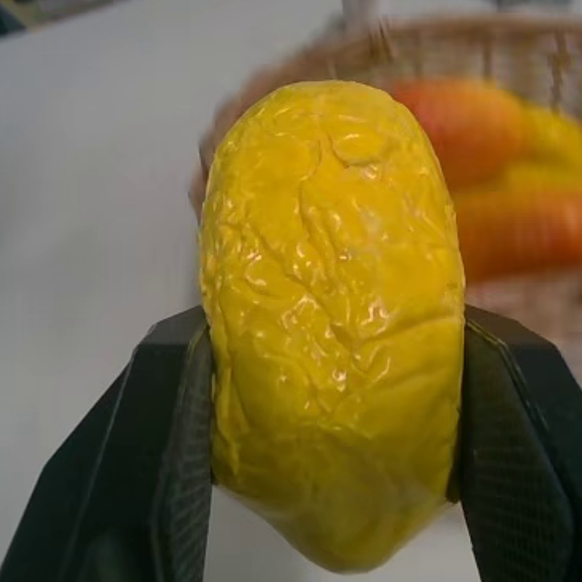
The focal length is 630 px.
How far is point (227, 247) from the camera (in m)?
0.083
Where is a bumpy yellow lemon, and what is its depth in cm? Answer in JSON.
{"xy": [332, 318], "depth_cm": 7.6}
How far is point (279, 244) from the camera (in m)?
0.081
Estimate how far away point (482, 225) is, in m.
0.239
